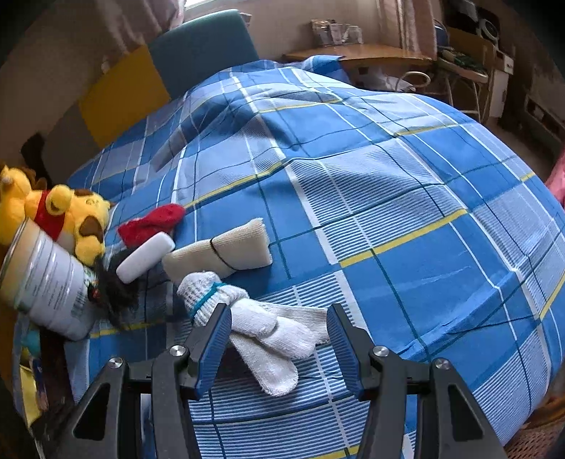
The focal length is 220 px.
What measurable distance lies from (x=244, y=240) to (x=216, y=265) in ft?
0.12

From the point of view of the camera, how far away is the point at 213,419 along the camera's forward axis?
0.12m

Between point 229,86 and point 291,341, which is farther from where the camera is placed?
point 229,86

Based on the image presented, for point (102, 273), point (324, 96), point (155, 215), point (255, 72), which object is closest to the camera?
point (102, 273)

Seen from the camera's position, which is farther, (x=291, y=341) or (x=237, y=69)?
(x=237, y=69)

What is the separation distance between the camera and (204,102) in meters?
0.43

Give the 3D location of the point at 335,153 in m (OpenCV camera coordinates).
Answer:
(0.071, -0.103, 0.280)

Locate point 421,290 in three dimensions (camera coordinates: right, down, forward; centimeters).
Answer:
(11.7, 4.8, 15.3)

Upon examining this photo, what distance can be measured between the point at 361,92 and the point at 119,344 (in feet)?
1.96

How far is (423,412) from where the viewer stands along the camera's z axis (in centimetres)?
4.7

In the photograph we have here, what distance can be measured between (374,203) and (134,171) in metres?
0.57

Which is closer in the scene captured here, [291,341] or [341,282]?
[291,341]

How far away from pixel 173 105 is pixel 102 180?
345mm

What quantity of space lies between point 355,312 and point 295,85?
50.2cm

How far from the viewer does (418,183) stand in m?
0.22

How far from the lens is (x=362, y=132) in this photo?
30.2cm

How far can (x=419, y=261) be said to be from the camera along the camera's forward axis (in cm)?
16.9

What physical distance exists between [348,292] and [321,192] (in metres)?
0.12

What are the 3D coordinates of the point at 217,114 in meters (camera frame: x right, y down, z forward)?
(-0.134, -0.245, 0.407)

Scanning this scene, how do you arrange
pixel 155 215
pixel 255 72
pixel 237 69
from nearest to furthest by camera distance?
pixel 155 215
pixel 255 72
pixel 237 69

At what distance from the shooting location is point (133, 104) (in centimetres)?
61.4

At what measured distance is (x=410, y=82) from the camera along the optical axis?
68.6cm

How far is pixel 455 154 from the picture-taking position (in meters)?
0.24
